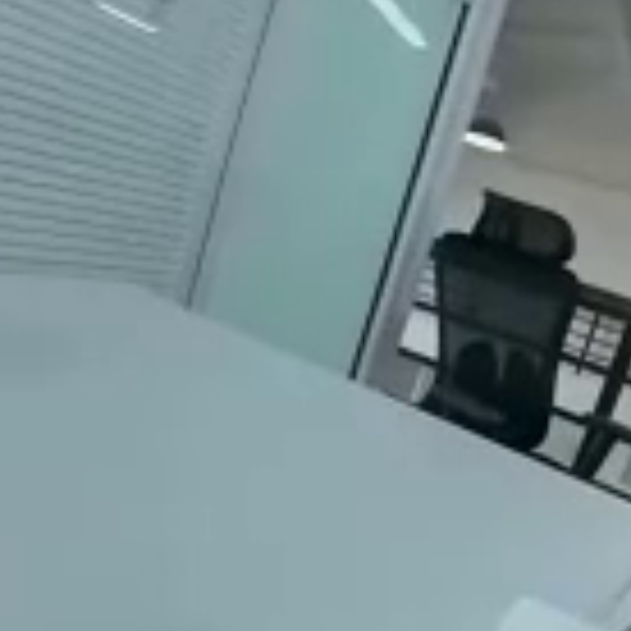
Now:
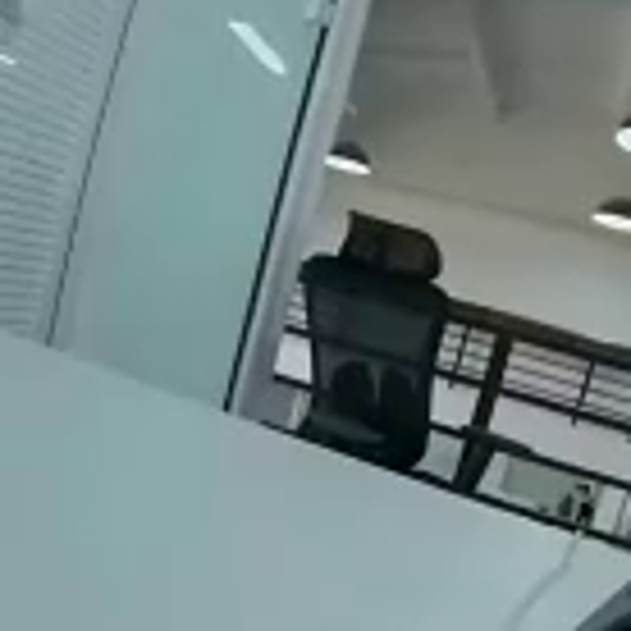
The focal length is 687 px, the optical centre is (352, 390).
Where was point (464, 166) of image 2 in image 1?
[604, 148]
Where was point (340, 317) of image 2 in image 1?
[469, 296]
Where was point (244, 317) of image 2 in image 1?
[375, 290]
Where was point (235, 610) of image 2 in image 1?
[352, 564]
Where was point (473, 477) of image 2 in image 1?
[593, 464]
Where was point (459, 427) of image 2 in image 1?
[582, 413]
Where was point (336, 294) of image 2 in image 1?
[466, 272]
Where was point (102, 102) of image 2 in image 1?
[247, 77]
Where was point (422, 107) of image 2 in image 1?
[564, 85]
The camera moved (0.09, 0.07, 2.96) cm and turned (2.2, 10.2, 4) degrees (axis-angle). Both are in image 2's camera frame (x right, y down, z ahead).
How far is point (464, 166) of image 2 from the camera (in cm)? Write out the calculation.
Match in image 1: (604, 148)
Lens distortion: too large to triangulate
Depth ≈ 401.2 cm
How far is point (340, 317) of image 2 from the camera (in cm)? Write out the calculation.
Match in image 1: (469, 296)
Lens distortion: small
With the camera's turn undone = (469, 296) rotated by (-2.2, -10.2, -4) degrees = (340, 320)
Parallax in y = 320 - 317 = 3 px, too small to triangulate
Depth ≈ 200.7 cm
